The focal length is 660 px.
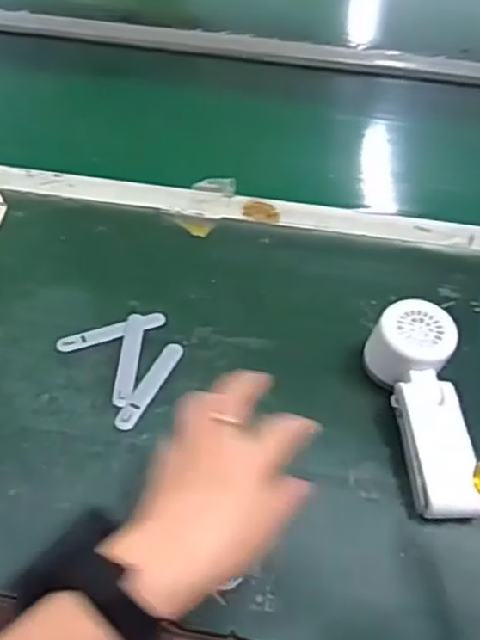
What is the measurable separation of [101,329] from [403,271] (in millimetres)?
294

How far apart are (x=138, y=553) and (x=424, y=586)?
0.731ft

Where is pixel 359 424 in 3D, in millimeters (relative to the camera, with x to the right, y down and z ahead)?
(92, 83, 531)

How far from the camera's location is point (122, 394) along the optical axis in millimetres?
518

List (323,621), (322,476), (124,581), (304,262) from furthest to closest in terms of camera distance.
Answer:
(304,262) → (322,476) → (323,621) → (124,581)

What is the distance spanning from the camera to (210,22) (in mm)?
2062

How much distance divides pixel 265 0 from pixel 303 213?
158.3 centimetres

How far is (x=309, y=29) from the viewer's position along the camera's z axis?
243.6cm

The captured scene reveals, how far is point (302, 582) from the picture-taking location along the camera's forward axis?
0.438 metres

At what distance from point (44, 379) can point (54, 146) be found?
1.678m

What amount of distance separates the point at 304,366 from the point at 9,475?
0.839ft

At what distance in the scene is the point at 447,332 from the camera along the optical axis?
53.5 cm

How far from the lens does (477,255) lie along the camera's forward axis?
690 millimetres

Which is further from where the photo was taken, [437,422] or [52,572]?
[437,422]

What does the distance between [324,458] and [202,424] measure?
0.156 meters

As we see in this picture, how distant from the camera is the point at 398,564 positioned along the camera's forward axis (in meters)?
0.457

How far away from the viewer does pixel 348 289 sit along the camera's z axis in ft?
2.103

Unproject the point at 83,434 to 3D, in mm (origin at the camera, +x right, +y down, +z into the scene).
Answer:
(-119, 88, 490)

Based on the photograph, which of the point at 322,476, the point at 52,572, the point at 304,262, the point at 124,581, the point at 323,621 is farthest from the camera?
the point at 304,262

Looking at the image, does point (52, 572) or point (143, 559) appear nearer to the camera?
point (143, 559)

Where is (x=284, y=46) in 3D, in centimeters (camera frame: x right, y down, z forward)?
(10.7, -71.1, 186.4)

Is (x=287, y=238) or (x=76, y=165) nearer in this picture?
(x=287, y=238)

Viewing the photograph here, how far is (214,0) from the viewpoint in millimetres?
2030
